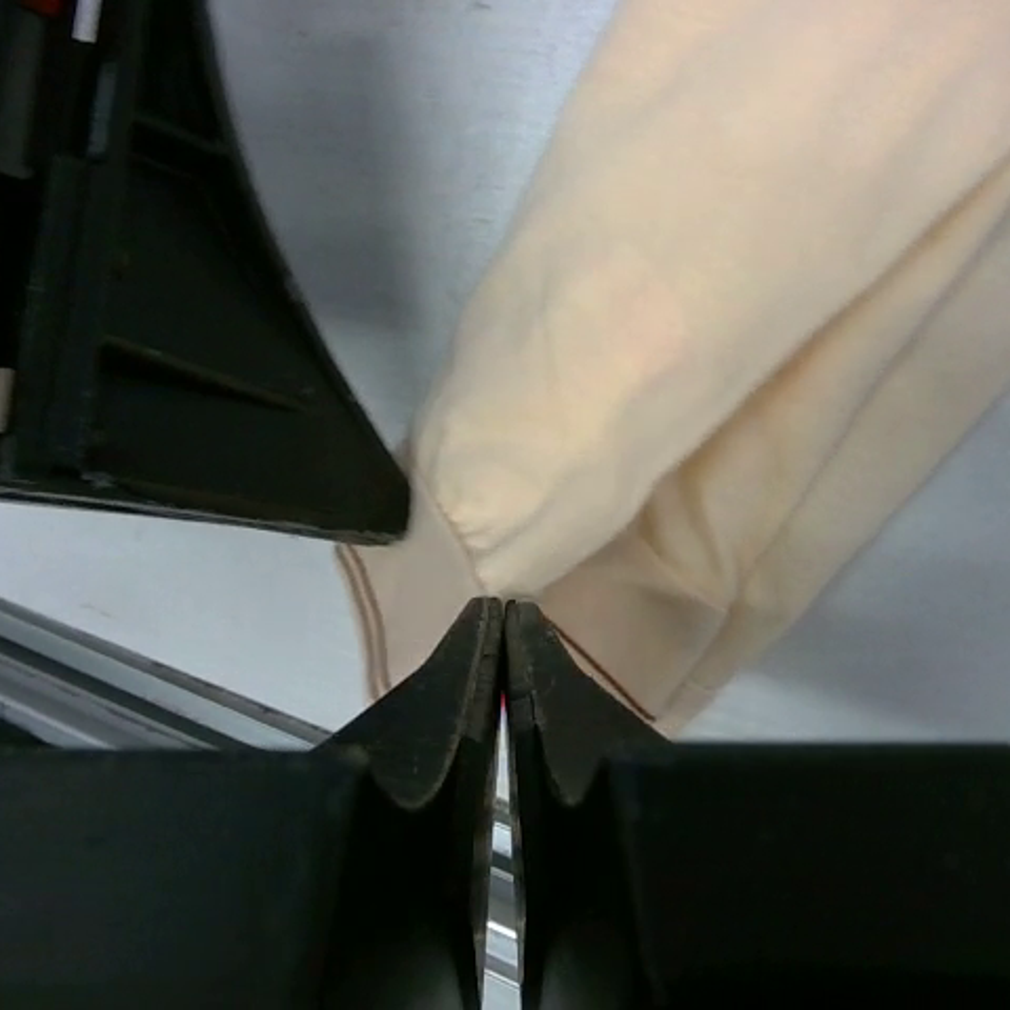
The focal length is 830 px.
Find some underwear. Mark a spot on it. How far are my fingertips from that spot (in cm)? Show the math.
Where the fingertips would meet: pixel (488, 606), depth ≈ 14.9 cm
Underwear: pixel (720, 316), depth ≈ 16.2 cm
Forward = object depth - fingertip depth = 16.2 - 14.9 = 1.3 cm
Right of the fingertips ≈ 4.5 cm
Down from the fingertips ≈ -5.5 cm
Straight-line distance = √(forward² + right² + down²) = √(1.3² + 4.5² + (-5.5)²) = 7.2 cm
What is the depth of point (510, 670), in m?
0.114
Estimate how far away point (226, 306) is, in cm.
15.2
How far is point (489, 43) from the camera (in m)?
0.176
